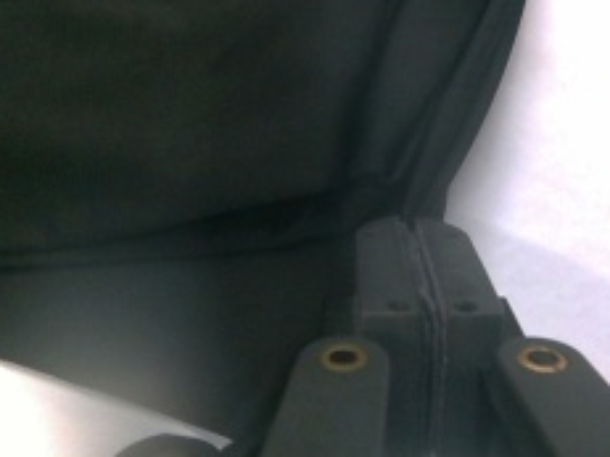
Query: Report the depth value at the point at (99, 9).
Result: Approx. 17.6 cm
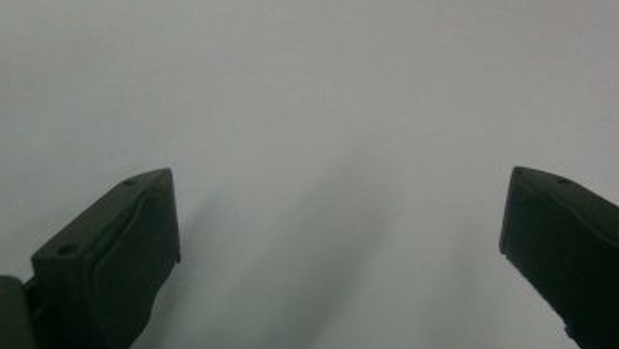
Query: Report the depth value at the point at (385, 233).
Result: Approx. 13.6 cm
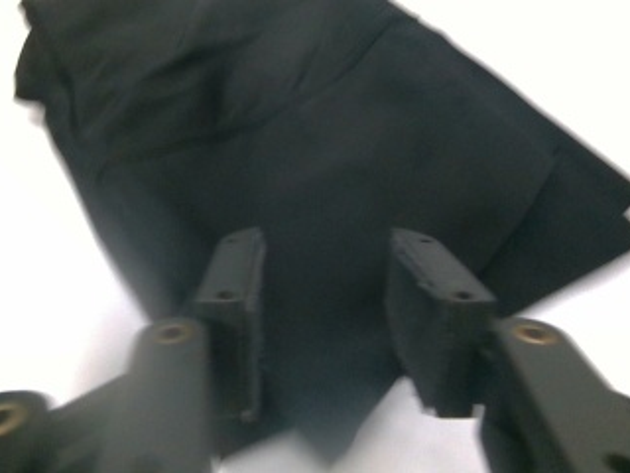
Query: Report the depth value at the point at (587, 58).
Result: Approx. 23.3 cm
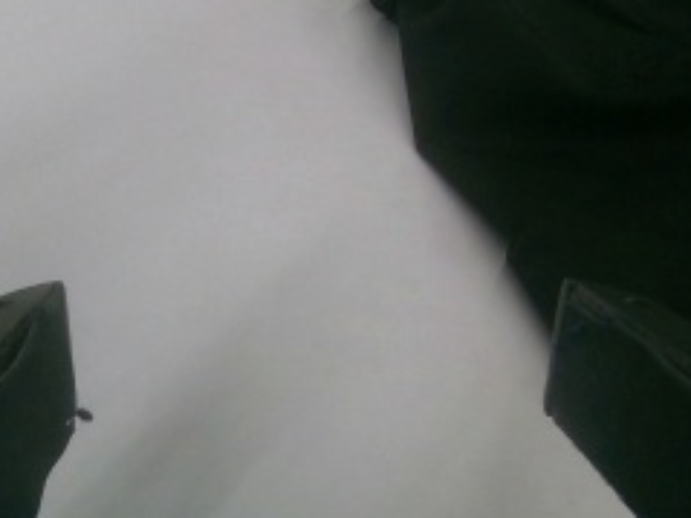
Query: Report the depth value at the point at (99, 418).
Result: Approx. 14.0 cm
